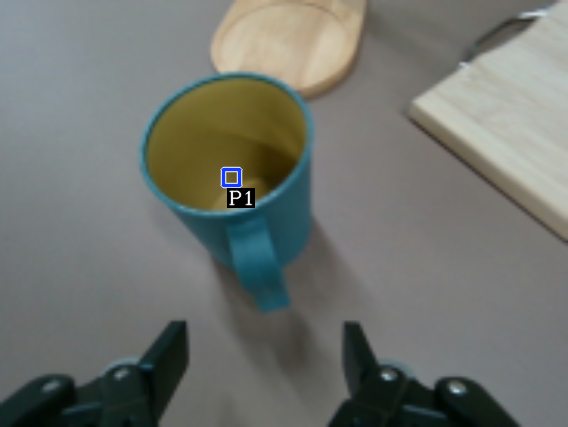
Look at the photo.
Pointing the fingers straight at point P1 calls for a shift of 1.2 inches left and 3.3 inches up.
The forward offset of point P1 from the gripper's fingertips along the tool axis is 3.6 inches.
